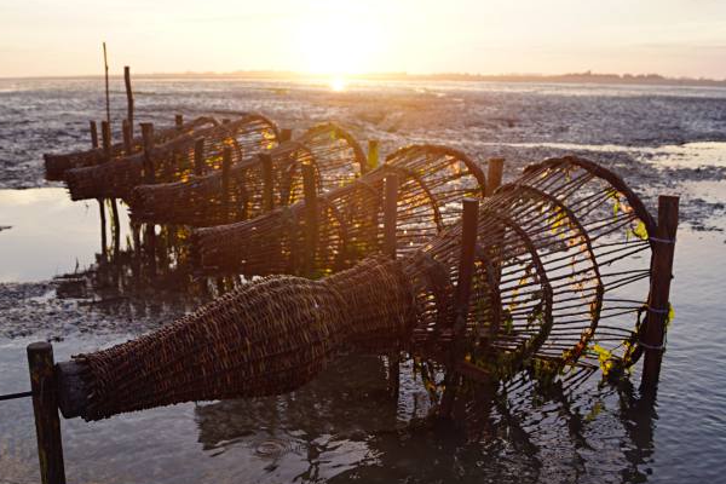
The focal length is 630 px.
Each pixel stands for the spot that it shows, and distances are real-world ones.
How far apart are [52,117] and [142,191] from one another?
1635 inches

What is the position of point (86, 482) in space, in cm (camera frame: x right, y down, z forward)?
(-269, 233, 597)

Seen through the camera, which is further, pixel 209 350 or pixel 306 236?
pixel 306 236

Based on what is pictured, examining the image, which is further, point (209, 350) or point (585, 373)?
point (585, 373)

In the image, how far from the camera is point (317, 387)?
26.7ft

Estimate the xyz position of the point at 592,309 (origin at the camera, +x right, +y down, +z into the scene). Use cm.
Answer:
(295, 87, 834)

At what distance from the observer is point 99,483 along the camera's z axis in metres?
5.96

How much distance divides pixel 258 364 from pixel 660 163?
2761 cm

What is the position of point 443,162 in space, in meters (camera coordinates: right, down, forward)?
(1.38, -1.37, 11.09)

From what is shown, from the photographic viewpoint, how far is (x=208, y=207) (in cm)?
1463

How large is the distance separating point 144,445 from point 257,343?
2037mm

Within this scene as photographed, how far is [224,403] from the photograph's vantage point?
297 inches

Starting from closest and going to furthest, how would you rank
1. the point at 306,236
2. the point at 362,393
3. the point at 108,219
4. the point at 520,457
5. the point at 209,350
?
the point at 209,350 → the point at 520,457 → the point at 362,393 → the point at 306,236 → the point at 108,219

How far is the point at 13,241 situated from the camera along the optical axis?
14.8 meters

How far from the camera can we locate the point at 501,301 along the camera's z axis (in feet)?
25.5

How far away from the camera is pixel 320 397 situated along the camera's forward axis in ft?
25.9

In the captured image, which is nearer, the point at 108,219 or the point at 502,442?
the point at 502,442

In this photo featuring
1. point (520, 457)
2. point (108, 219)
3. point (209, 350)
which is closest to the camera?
point (209, 350)

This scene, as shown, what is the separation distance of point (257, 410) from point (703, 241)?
1256 centimetres

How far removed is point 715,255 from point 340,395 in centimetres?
1025

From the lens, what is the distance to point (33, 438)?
6.60m

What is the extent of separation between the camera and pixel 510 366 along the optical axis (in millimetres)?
7798

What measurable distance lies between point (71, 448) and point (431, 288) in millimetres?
4237
